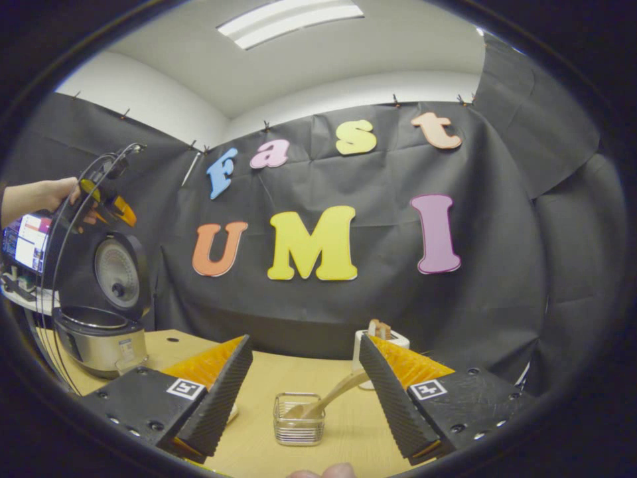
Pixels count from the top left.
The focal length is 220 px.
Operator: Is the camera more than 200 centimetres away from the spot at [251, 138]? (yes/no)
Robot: No.
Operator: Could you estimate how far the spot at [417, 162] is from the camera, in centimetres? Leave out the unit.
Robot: 78.0
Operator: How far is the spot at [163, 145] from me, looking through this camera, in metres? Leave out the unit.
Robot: 1.097
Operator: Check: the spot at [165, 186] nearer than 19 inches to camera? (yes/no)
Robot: No.
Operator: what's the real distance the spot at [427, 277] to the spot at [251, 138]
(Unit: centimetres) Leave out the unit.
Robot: 136.0
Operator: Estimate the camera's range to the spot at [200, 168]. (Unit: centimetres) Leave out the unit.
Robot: 134.2
